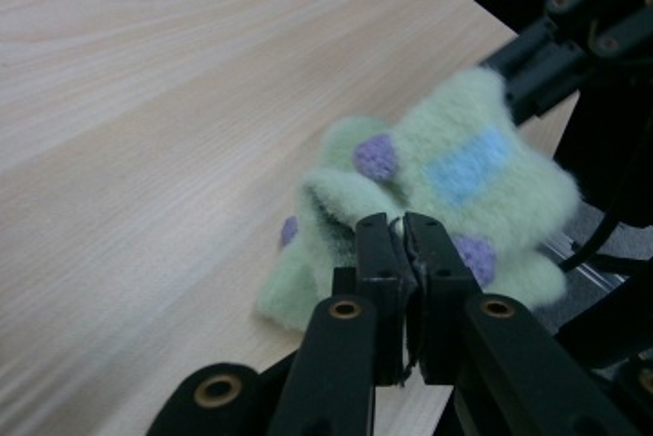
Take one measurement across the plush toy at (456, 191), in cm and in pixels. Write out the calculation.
Real span ~ 9.0 cm
Edges: (298, 207), (572, 181)
Span in the image = sqrt((572 - 298)**2 + (207 - 181)**2) = 275 px
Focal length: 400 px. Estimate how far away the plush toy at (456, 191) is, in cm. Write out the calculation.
Distance from the camera = focal length * real span / span in the image = 400 * 9.0 / 275 = 13.1 cm
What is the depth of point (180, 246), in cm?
15.6
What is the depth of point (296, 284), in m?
0.142
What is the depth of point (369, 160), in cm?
11.9
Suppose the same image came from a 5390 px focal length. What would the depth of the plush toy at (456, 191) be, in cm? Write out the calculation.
Distance from the camera = focal length * real span / span in the image = 5390 * 9.0 / 275 = 176.4 cm
